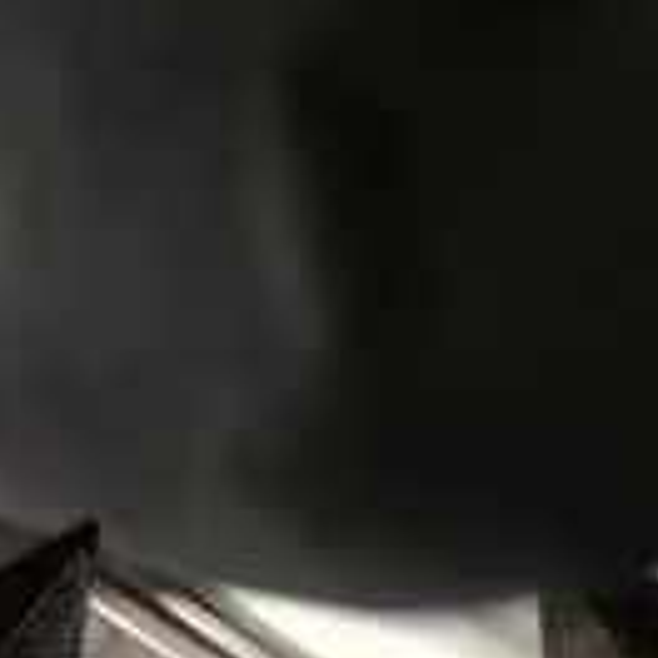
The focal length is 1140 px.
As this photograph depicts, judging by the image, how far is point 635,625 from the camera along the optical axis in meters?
0.153

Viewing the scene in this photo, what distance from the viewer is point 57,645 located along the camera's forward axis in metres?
0.170

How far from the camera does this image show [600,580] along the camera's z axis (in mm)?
168

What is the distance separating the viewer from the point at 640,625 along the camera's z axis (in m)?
0.152
